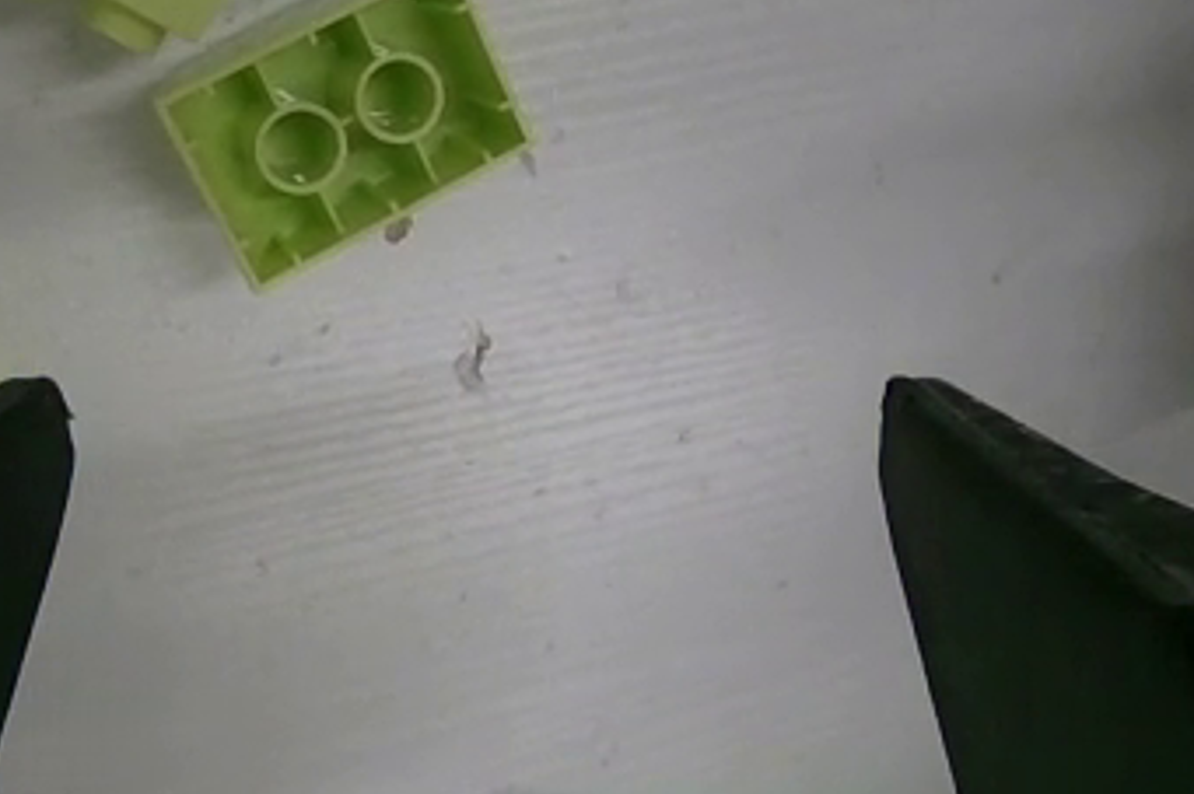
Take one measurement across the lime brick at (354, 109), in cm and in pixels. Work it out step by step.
Real size ~ 4.6 cm
Edges: (200, 187), (488, 43)
Apparent size = sqrt((488 - 200)**2 + (187 - 43)**2) = 322 px
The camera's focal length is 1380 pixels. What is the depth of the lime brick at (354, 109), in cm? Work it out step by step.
Distance = focal length * real size / apparent size = 1380 * 4.6 / 322 = 19.7 cm
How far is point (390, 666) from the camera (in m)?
0.243
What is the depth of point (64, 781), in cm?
22.6
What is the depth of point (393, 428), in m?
0.233
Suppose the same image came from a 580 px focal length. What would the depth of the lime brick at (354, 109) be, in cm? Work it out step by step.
Distance = focal length * real size / apparent size = 580 * 4.6 / 322 = 8.3 cm
